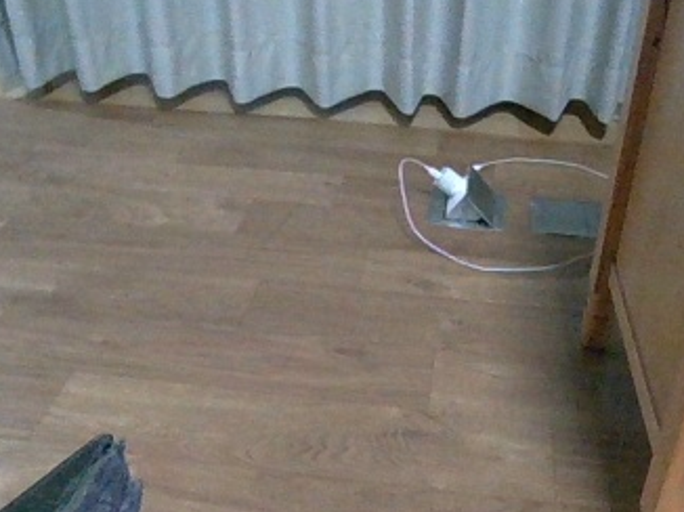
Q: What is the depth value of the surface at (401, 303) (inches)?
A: 43.3
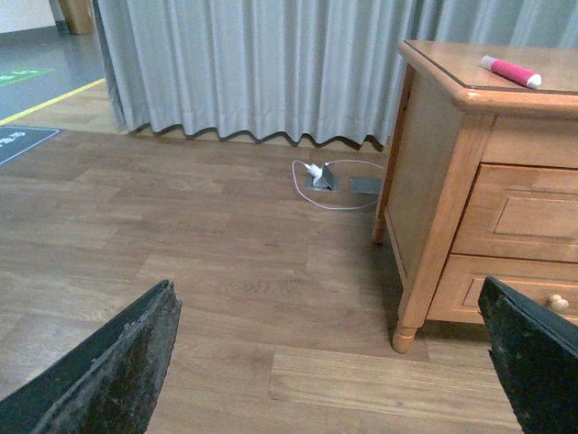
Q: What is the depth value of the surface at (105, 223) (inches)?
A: 42.2
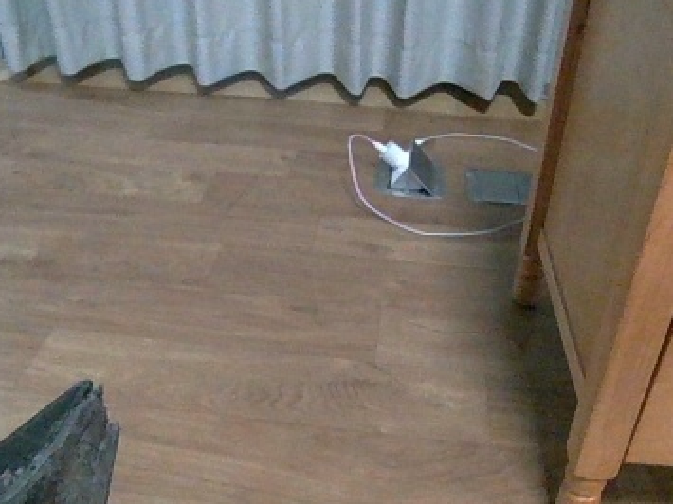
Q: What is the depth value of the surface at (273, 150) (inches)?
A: 55.4
